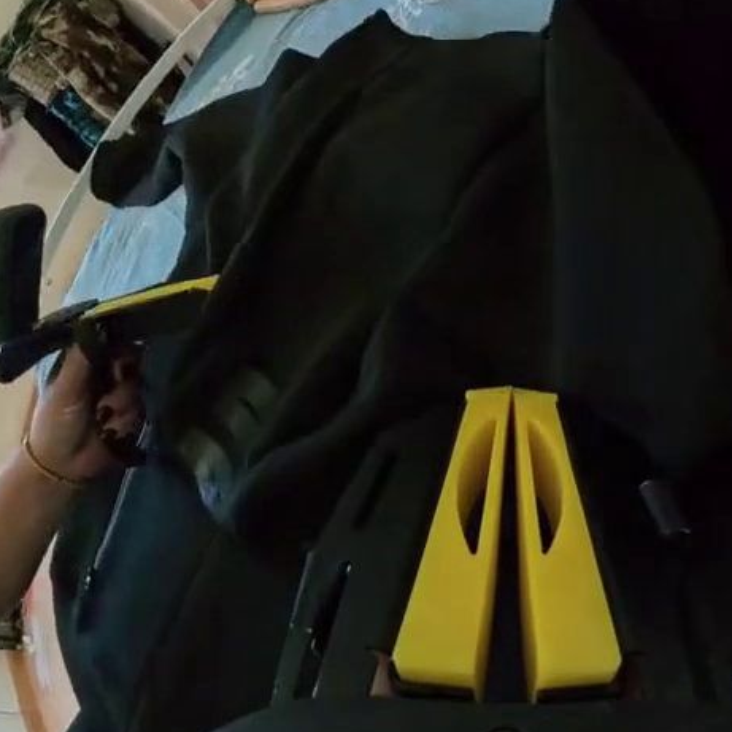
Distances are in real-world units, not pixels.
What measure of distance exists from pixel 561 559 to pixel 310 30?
64.4 centimetres

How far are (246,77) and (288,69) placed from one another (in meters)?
0.256

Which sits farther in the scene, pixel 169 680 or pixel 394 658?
pixel 169 680

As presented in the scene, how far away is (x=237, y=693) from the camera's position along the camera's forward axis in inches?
8.92

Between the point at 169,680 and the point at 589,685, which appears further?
the point at 169,680

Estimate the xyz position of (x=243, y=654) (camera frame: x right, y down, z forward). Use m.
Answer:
(-0.083, 0.163, 0.232)

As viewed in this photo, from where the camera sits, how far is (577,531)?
0.070m

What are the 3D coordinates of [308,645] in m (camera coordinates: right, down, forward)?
(-0.012, 0.043, 0.064)

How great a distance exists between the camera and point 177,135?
478 mm

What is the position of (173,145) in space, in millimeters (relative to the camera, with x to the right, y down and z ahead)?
(-229, -243, 470)

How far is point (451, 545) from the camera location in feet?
0.241

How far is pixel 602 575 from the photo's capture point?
6.1 centimetres

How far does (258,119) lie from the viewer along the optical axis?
1.302 ft

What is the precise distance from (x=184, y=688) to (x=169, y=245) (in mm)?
413

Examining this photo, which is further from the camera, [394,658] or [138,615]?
[138,615]

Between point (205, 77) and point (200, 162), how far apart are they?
42.9cm

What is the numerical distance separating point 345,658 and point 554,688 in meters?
0.032

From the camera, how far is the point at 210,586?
265 millimetres

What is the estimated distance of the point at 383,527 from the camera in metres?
0.080

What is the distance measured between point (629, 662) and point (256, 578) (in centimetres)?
23.0

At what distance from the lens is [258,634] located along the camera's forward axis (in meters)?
0.230
